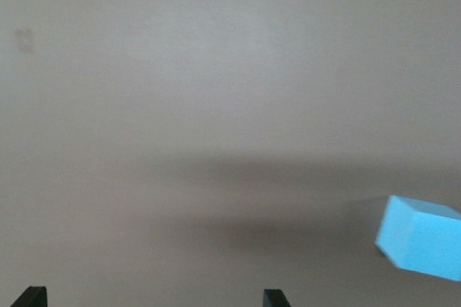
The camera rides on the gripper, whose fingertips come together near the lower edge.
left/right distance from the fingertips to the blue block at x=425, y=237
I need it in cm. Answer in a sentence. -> Seen from the wrist camera, the blue block at x=425, y=237 is offset from the fingertips by 24.7 centimeters to the right.
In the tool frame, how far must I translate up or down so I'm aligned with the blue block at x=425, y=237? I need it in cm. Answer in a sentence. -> The TCP, moving up or down in the gripper's frame to center on the blue block at x=425, y=237, needs to go 3.2 centimeters down.
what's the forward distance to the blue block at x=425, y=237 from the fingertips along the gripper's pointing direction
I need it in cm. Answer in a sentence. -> The along-axis distance from the fingertips to the blue block at x=425, y=237 works out to 18.4 centimeters.
